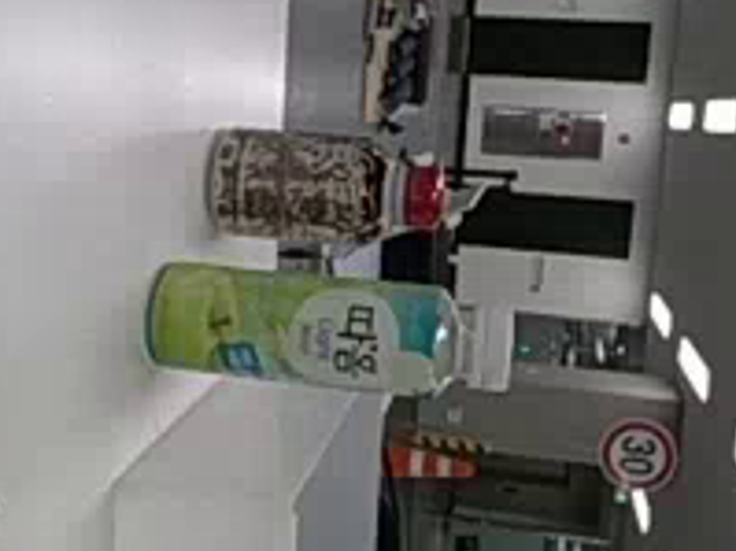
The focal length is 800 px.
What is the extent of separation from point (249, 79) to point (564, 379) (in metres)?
7.978

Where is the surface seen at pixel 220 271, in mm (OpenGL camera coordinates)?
(-75, 3, -409)

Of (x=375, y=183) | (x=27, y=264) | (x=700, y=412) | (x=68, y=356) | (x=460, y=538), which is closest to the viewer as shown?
(x=27, y=264)

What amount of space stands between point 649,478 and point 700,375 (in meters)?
2.213

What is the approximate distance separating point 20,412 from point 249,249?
25.5 centimetres

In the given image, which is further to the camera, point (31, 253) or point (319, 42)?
point (319, 42)

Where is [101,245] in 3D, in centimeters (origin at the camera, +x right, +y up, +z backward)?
(-11.7, 1.4, -35.2)

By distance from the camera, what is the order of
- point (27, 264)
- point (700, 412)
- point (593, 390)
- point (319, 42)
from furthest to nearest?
point (593, 390)
point (700, 412)
point (319, 42)
point (27, 264)

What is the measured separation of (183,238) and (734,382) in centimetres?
619.8

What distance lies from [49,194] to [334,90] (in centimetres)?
398.0

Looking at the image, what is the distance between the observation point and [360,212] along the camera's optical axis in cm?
44.8

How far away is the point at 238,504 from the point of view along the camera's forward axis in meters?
0.379

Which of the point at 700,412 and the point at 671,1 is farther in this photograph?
the point at 671,1

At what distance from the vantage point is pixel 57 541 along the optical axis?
13.60 inches

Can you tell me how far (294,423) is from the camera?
1.482 ft

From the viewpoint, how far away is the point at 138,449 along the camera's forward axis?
16.20 inches

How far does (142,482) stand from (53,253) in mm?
132

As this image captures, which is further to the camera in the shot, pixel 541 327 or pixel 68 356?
pixel 541 327

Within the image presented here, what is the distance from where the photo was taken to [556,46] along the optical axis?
880.9 cm

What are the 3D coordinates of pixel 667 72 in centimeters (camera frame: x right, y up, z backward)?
(328.5, 224.0, -857.0)

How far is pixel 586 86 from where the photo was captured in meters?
8.892

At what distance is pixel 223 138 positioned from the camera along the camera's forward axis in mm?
467

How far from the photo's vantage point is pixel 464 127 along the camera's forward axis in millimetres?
9310
